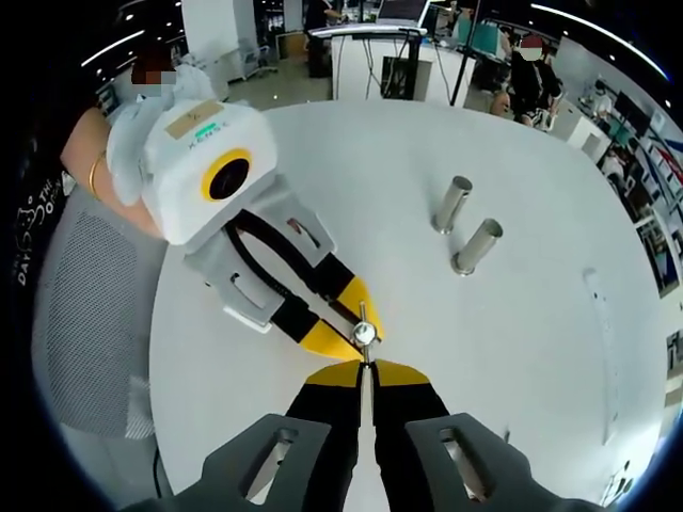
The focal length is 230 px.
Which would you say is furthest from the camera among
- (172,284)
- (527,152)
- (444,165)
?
(527,152)

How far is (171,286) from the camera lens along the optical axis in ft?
0.626

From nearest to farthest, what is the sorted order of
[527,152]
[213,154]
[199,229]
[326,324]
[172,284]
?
[213,154] < [199,229] < [326,324] < [172,284] < [527,152]

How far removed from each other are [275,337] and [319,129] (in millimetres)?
317

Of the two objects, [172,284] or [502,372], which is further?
[172,284]

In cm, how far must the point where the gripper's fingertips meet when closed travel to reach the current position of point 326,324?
3.2

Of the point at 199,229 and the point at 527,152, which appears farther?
the point at 527,152

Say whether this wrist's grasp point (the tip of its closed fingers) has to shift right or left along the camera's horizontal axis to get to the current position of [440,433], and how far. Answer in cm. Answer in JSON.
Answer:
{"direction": "right", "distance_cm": 2.0}

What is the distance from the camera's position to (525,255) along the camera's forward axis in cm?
21.7

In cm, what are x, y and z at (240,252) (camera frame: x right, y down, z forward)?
(-6.7, -0.4, 11.9)

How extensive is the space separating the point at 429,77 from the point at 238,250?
6.849ft

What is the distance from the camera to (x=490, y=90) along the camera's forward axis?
2.048m

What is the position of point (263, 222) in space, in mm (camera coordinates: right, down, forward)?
(-56, -23, 127)

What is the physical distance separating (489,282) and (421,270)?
0.249ft

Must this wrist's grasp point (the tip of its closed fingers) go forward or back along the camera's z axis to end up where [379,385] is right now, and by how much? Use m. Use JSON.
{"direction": "back", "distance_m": 0.046}

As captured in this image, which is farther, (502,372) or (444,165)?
(444,165)

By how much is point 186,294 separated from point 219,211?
157 mm

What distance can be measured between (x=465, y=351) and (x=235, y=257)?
192mm

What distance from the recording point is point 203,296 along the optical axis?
188 millimetres

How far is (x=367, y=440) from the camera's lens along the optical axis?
0.444ft

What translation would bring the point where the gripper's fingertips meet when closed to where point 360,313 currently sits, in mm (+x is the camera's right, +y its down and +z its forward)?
(-1, -29, 12)

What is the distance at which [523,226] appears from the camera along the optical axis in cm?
23.8

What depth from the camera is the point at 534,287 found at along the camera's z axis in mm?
197

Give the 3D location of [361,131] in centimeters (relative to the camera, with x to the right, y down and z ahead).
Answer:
(0.8, -20.5, 32.0)

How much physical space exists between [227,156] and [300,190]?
188 mm

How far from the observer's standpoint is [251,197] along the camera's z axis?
11.8 centimetres

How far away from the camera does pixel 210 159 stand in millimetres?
65
